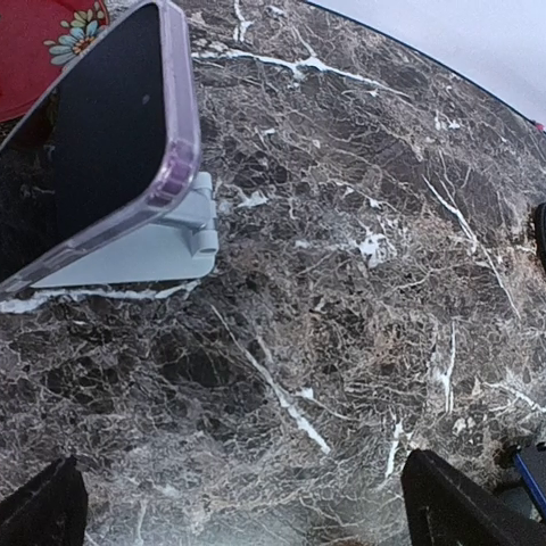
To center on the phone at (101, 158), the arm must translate left.
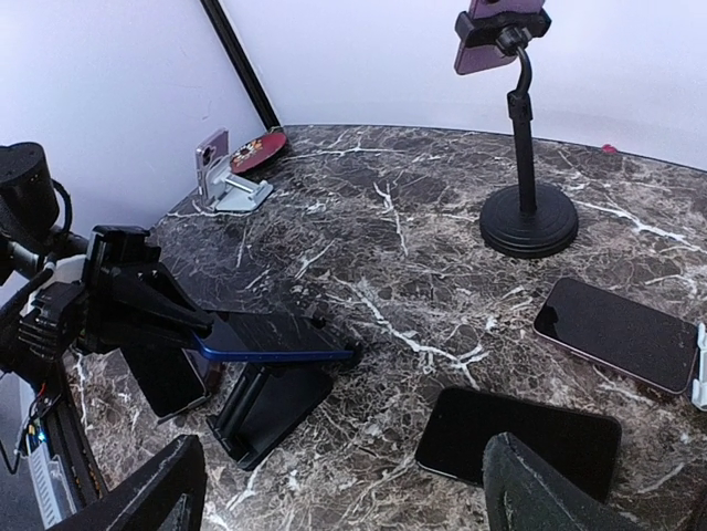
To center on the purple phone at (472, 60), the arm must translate right.
